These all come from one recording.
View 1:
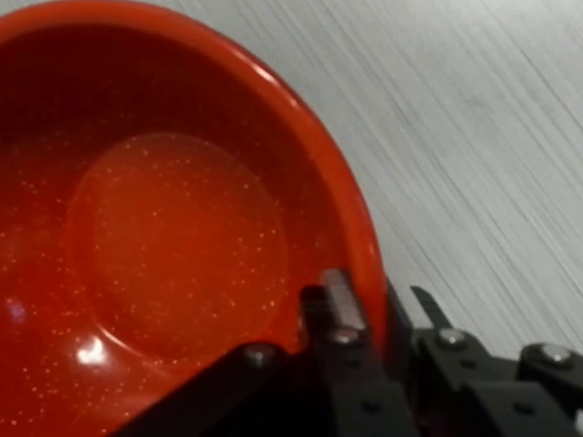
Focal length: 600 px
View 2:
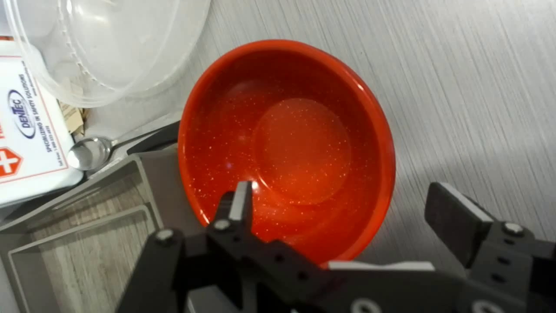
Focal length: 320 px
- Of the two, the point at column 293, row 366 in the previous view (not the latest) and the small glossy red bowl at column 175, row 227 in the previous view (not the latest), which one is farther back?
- the small glossy red bowl at column 175, row 227 in the previous view (not the latest)
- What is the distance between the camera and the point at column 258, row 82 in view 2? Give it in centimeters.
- around 25.3 centimeters
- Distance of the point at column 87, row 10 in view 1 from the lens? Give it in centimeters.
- around 15.6 centimeters
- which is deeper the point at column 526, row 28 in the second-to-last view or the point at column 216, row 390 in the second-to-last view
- the point at column 526, row 28 in the second-to-last view
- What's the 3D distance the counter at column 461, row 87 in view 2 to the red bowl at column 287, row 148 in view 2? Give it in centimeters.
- around 13.6 centimeters
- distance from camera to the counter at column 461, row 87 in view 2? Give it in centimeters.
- around 21.2 centimeters
